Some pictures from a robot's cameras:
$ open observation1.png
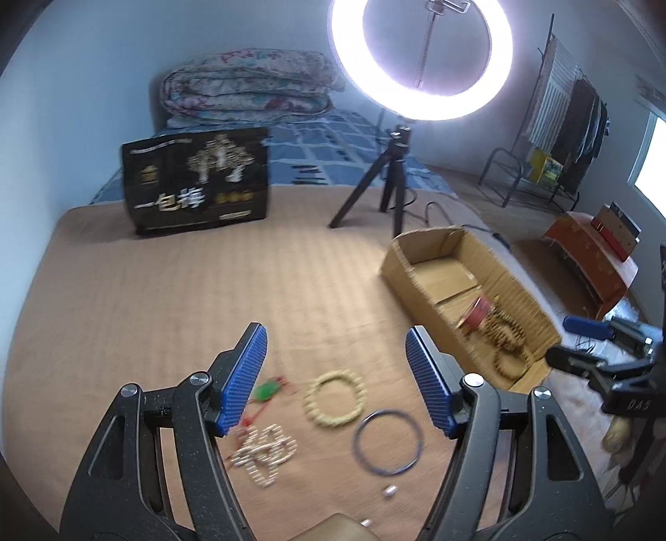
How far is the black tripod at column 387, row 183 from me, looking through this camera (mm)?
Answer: 432 mm
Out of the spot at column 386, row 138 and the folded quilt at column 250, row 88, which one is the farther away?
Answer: the spot at column 386, row 138
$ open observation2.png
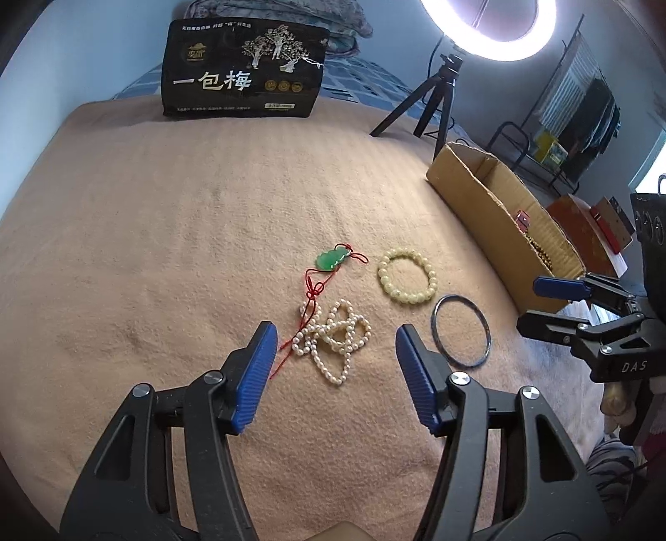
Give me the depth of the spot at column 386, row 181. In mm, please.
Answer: 303 mm
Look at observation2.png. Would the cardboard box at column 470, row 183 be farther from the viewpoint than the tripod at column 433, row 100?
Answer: no
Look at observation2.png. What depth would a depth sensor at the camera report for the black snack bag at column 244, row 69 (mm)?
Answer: 265 mm
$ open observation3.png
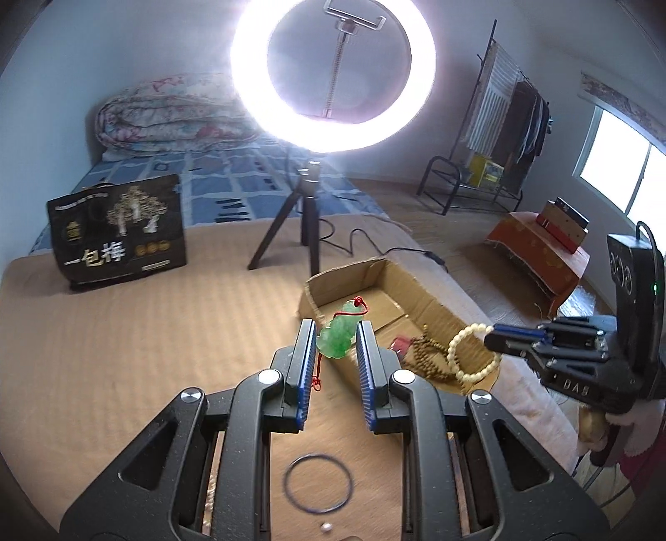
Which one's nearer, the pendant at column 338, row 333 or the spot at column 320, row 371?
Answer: the pendant at column 338, row 333
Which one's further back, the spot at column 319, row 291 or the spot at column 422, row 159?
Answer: the spot at column 422, row 159
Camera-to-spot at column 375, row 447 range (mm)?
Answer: 231 mm
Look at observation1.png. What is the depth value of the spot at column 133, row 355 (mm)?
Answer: 206 mm
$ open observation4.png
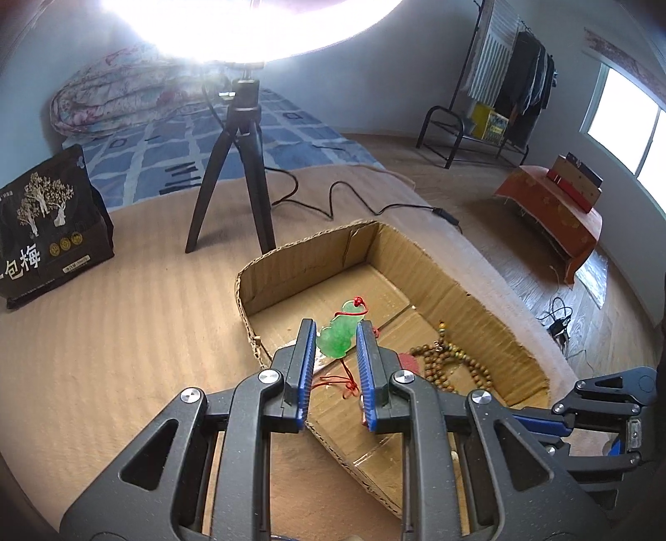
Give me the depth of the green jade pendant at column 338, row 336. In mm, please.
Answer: 123 mm
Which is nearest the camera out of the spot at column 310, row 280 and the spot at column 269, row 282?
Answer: the spot at column 269, row 282
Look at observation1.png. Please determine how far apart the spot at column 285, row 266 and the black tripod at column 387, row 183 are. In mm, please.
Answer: 233 mm
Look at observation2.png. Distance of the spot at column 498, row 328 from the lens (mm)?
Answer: 216 mm
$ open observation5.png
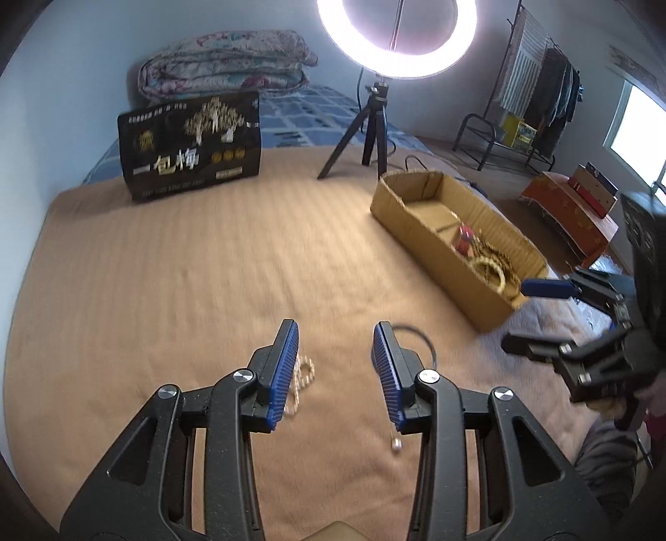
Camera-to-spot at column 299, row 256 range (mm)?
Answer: 310 mm
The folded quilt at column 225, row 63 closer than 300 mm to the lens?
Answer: no
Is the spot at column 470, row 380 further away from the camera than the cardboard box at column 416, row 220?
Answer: no
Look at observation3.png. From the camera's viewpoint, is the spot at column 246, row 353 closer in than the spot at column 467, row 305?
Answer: yes
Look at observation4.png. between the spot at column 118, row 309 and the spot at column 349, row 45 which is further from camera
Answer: the spot at column 349, row 45
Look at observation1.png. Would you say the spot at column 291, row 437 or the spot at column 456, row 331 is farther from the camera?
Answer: the spot at column 456, row 331
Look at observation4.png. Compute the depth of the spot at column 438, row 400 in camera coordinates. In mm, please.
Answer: 66 mm
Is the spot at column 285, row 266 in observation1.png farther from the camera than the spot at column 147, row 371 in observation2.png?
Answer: yes
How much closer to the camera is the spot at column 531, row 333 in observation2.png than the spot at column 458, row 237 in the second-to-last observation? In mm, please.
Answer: 279 mm
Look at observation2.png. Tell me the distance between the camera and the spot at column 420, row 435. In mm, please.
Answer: 140 mm
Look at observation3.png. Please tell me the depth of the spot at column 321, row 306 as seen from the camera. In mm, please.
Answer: 379 mm
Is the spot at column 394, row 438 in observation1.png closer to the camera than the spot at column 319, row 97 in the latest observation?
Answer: yes
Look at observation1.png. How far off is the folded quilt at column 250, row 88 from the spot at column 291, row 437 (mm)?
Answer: 1066 mm
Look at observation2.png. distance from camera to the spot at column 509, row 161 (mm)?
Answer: 1803 mm
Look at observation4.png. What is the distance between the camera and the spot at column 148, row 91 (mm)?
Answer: 543 mm
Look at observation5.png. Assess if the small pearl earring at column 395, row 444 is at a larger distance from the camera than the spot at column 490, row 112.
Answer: no
